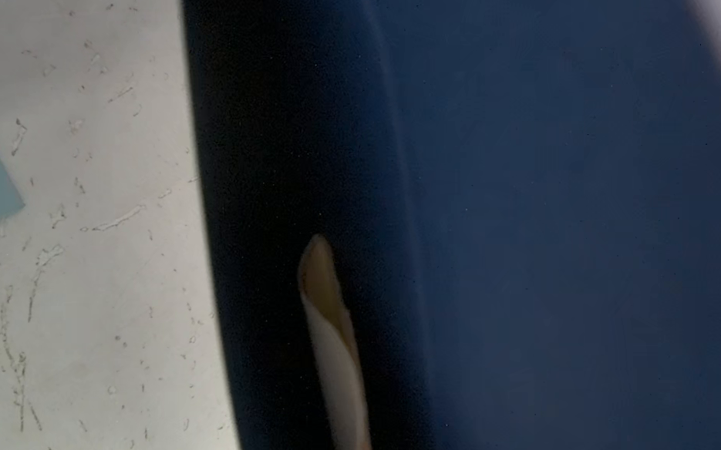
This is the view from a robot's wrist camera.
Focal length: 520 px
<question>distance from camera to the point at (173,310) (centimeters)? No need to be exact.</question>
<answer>Roughly 22 cm.</answer>
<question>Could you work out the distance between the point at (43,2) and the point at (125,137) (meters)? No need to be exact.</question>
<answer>That's roughly 0.05 m.</answer>
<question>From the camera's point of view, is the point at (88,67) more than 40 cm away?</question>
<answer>No</answer>
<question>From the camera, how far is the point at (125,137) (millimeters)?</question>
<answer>That's 211 mm.</answer>
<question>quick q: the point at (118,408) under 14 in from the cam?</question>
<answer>Yes</answer>
